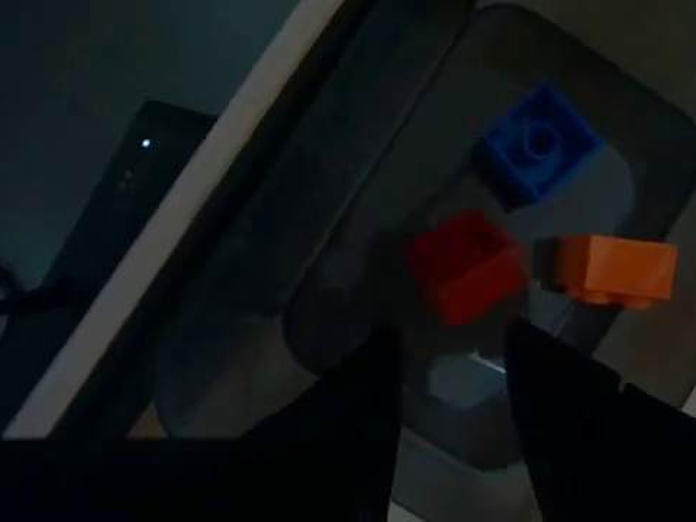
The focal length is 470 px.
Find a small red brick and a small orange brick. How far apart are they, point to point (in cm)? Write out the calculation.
Small red brick: pixel (461, 264), depth ≈ 16.2 cm
Small orange brick: pixel (609, 270), depth ≈ 16.1 cm
Difference across the image ≈ 5.1 cm
Depth difference = 16.2 - 16.1 = 0.1 cm
Total distance = √(difference across the image² + depth difference²) = √(5.1² + 0.1²) = 5.1 cm
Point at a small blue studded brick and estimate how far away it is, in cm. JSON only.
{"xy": [538, 142], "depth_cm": 16.9}
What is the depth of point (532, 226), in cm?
19.4
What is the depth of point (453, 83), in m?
0.19
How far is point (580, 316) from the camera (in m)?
0.20
